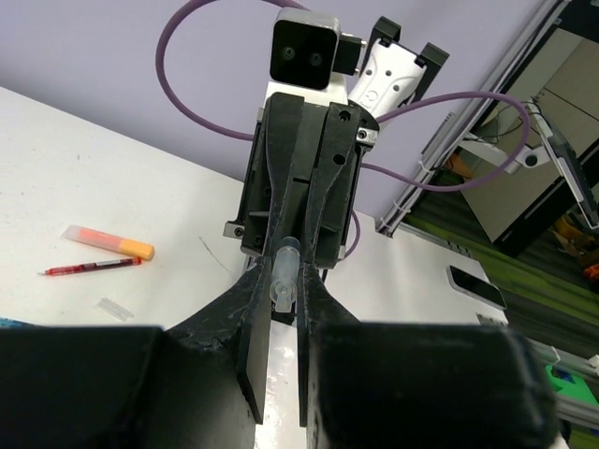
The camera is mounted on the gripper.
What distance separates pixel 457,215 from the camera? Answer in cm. Approximately 342.0 centimetres
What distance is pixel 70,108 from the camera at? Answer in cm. Approximately 75.7 centimetres
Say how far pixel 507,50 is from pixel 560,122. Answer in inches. Approximately 114.3 inches
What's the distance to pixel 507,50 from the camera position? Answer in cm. Approximately 64.1 centimetres
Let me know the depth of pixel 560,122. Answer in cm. Approximately 291.5 centimetres
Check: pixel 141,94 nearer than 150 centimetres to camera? Yes
